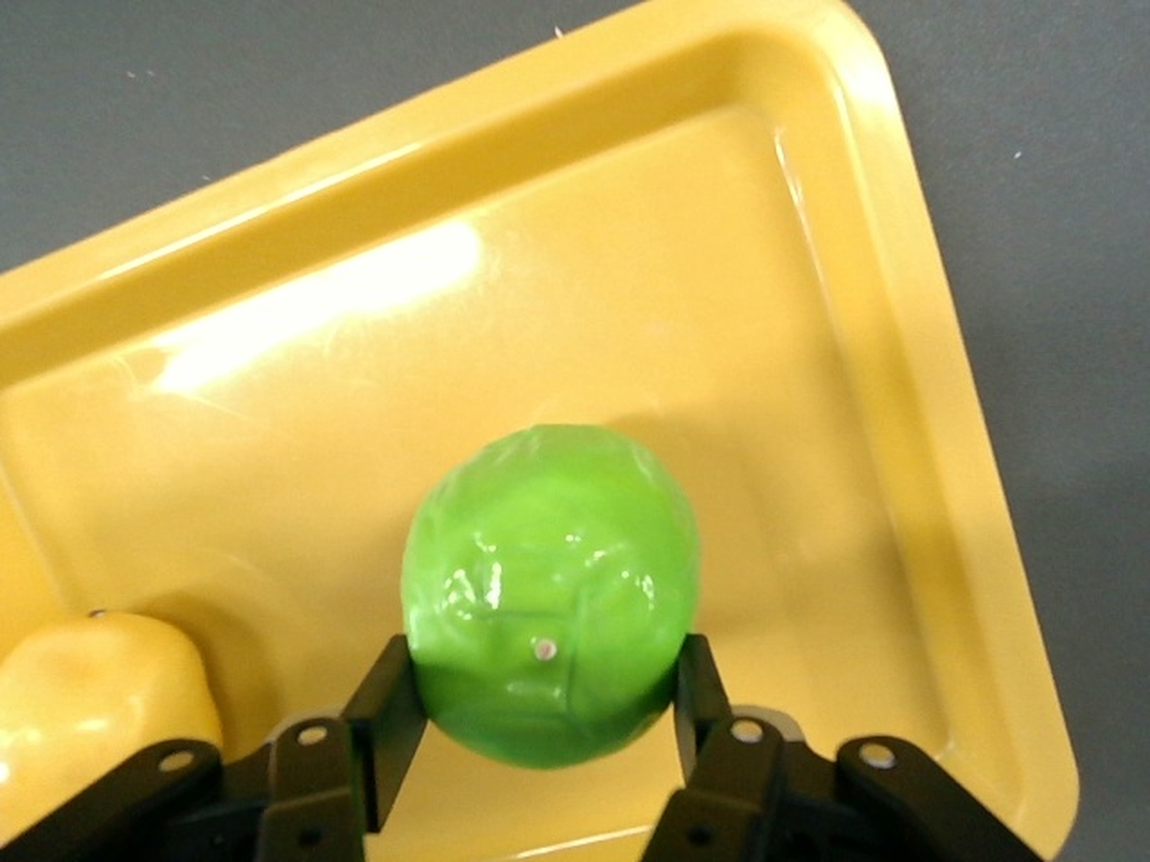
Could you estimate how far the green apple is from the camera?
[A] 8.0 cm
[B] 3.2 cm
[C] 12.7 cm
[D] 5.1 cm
[C]

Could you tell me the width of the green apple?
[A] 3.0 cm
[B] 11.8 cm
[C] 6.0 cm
[C]

